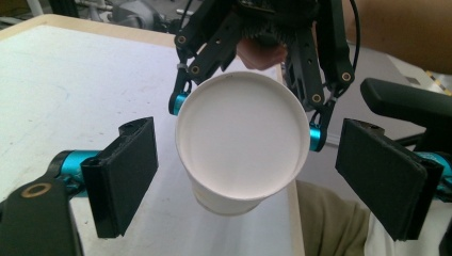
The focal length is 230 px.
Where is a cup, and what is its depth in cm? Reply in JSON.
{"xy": [242, 126], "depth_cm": 10.1}
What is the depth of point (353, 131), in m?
0.094
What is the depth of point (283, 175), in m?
0.097
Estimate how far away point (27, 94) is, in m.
0.311
